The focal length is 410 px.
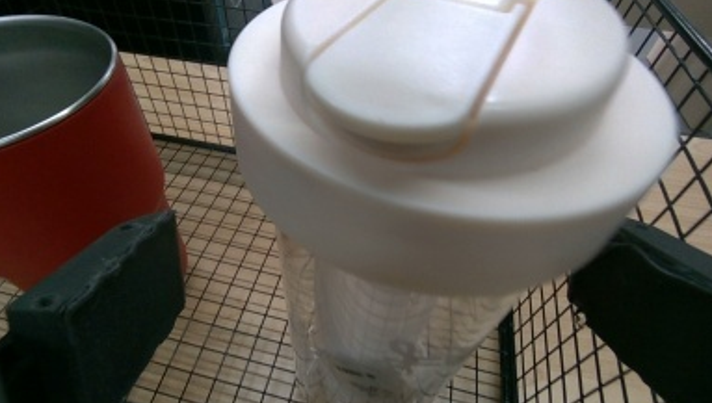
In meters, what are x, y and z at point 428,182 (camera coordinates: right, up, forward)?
(0.010, 0.003, 0.056)

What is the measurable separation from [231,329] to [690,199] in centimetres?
34.8

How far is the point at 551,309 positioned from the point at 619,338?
0.188 meters

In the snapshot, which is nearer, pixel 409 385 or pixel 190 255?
pixel 409 385

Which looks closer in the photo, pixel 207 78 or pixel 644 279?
pixel 644 279

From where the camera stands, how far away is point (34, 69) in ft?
0.534

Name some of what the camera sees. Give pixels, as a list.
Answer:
- clear bottle (367, 348)

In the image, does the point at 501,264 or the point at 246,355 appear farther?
the point at 246,355

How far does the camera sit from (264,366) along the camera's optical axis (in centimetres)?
20.8

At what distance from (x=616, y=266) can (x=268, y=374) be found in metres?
0.178

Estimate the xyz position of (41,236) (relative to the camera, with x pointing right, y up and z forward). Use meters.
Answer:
(-0.105, -0.012, 0.131)

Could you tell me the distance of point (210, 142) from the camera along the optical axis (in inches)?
12.47

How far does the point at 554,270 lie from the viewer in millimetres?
63

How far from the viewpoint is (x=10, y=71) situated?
16.0 cm

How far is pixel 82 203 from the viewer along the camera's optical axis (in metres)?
0.133

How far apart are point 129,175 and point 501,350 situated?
19.9cm

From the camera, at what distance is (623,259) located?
0.237 feet

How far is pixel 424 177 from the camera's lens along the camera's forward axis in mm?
57
